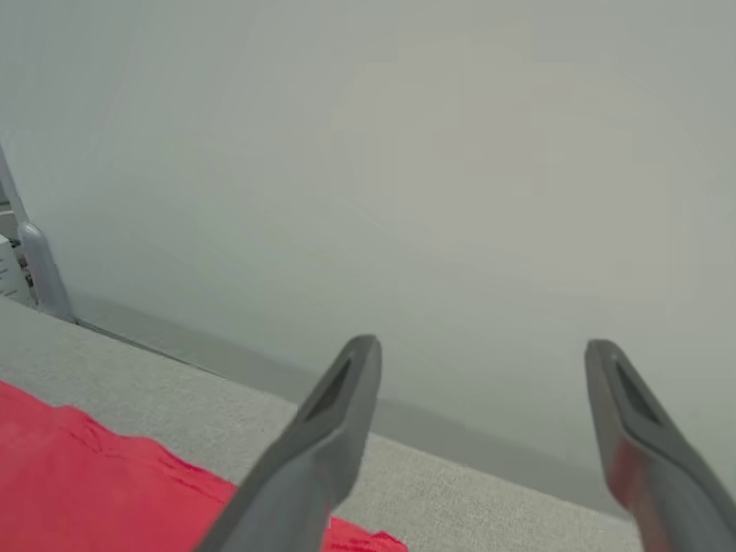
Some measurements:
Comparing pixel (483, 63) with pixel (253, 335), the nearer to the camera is pixel (483, 63).
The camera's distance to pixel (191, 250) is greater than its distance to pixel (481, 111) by 0.259 m.
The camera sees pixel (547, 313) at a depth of 0.482 m.
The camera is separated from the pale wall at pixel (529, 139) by 0.406 m.
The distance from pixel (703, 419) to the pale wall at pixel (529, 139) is 0.332 m.
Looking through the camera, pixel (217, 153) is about 0.569 m away.
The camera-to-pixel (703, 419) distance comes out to 0.459 m.
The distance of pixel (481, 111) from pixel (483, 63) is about 0.037 m.
